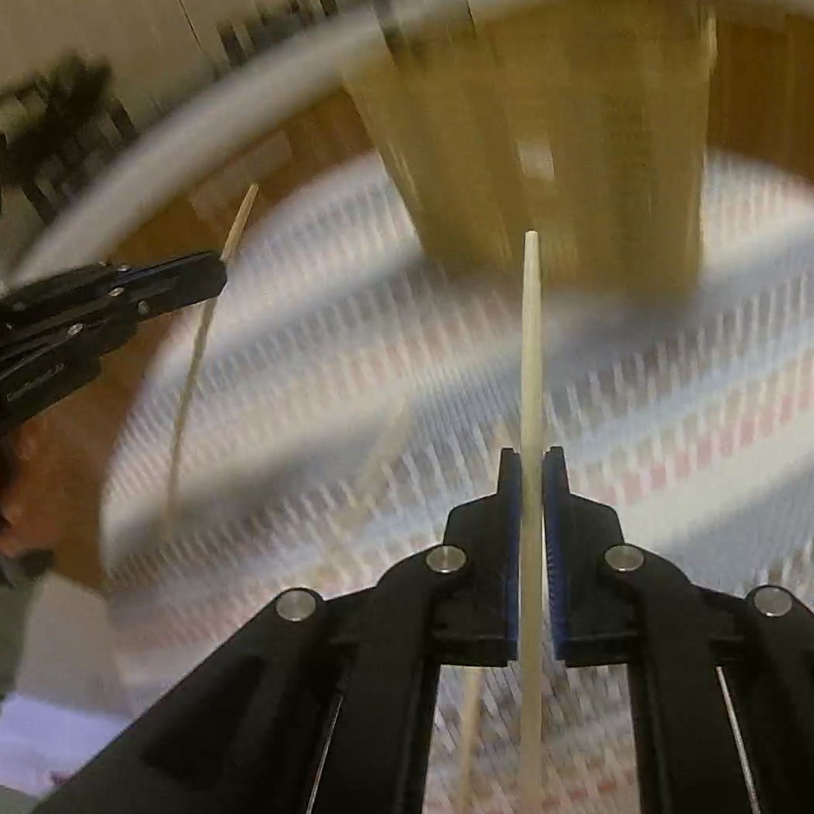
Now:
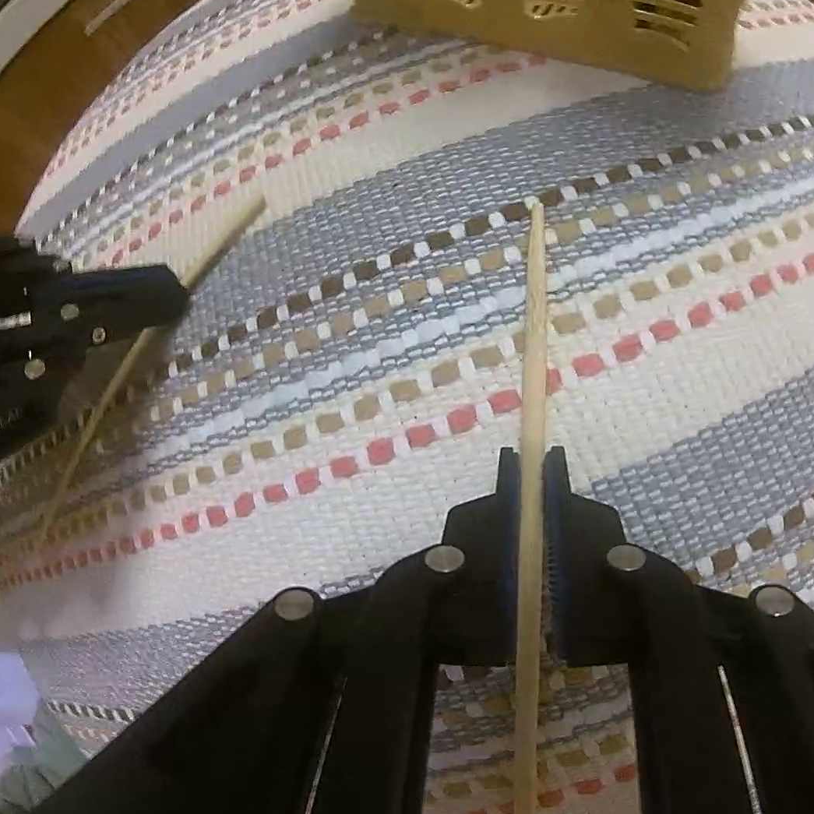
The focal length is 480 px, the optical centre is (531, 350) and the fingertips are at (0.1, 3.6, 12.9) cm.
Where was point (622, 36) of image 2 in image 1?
[609, 256]
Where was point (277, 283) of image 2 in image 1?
[356, 463]
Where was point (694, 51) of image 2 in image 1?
[665, 263]
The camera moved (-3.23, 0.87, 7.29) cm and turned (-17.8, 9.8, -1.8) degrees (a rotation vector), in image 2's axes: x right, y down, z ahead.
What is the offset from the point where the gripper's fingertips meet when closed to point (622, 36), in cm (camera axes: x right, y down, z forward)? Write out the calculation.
In image 1: (609, 256)
Lens distortion: too large to triangulate
Estimated depth: about 15.8 cm
Right of the camera: about 3.6 cm
Down from the camera: about -12.5 cm
From the fingertips = (right, down, depth) - fingertips = (3.6, -12.5, 15.8) - (0.1, 3.6, 12.9) = (3.5, -16.1, 2.9) cm
Between the fingers? no
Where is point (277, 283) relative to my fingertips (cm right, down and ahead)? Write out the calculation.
In image 1: (356, 463)
Lens distortion: too large to triangulate
Estimated depth: about 14.9 cm
Right of the camera: about -8.8 cm
Down from the camera: about -2.3 cm
From the fingertips = (right, down, depth) - fingertips = (-8.8, -2.3, 14.9) - (0.1, 3.6, 12.9) = (-8.9, -5.9, 2.0) cm
Between the fingers? no
